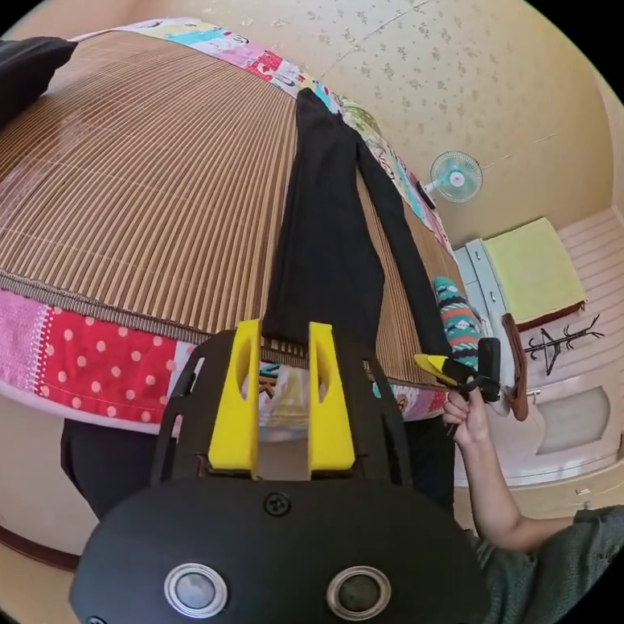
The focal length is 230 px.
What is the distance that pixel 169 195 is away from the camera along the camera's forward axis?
0.24 m

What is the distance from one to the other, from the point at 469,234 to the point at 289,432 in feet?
9.24

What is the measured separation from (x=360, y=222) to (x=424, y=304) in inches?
11.37

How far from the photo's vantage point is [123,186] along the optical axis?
203mm

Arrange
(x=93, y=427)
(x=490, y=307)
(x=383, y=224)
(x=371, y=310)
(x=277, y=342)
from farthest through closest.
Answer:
(x=490, y=307)
(x=383, y=224)
(x=371, y=310)
(x=277, y=342)
(x=93, y=427)

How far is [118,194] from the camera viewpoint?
197mm

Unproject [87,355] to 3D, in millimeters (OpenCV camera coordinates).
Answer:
(-205, 36, 141)

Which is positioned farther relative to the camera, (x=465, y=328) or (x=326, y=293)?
(x=465, y=328)

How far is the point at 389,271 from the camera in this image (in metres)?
0.58

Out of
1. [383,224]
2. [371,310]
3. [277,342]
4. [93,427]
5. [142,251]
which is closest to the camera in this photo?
[93,427]

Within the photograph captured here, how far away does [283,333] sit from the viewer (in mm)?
285

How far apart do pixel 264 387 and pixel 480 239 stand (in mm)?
2901

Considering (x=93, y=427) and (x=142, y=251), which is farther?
(x=142, y=251)

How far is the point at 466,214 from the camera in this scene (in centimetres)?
194.3

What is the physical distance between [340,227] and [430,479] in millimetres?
719

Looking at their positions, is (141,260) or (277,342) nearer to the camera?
(141,260)

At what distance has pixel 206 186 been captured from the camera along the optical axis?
0.940 feet

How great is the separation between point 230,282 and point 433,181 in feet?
6.18

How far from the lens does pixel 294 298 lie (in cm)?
31.9

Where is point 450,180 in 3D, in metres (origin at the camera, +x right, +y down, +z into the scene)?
(1.041, -0.979, 1.370)

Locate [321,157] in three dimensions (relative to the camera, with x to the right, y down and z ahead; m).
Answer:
(0.031, -0.390, 0.504)

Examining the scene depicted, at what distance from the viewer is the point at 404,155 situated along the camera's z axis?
1524 millimetres

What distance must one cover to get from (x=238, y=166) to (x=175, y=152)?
112 millimetres
